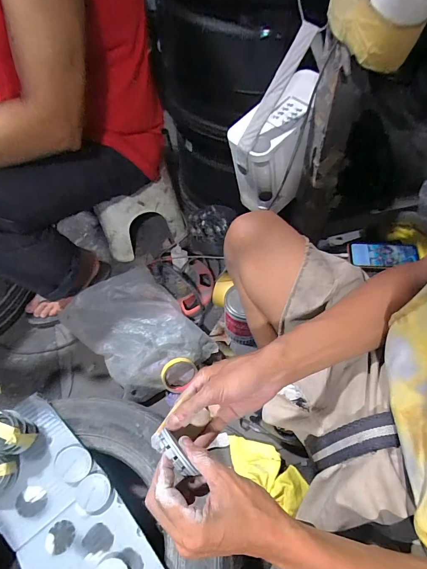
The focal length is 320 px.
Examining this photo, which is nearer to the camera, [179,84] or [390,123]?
[179,84]

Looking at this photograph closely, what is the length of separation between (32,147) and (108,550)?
633mm

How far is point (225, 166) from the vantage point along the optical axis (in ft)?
3.02

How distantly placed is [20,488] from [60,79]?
633mm

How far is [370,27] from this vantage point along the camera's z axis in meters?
0.44

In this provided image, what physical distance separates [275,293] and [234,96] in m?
0.53

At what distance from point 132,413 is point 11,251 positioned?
0.35 metres

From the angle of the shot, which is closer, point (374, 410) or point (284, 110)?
point (374, 410)

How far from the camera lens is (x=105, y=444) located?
54.0cm

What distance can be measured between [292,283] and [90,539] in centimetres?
51.5

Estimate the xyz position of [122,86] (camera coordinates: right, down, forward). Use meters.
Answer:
(-0.155, -0.334, 0.685)

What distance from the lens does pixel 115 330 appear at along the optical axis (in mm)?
764

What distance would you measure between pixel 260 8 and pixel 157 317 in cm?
61.2

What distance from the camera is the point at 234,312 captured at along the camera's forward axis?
0.75 meters

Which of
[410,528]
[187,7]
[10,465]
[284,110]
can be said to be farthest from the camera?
[187,7]

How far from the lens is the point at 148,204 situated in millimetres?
930

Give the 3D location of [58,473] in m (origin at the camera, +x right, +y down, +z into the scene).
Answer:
(-0.263, 0.331, 0.504)

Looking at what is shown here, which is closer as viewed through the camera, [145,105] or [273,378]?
[273,378]

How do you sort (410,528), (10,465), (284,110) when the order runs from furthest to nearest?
(284,110), (10,465), (410,528)

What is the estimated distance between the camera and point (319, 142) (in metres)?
0.60

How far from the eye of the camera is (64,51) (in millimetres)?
538

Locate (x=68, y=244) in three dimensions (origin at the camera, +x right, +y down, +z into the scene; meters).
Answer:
(-0.330, -0.068, 0.808)

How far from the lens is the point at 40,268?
0.69m
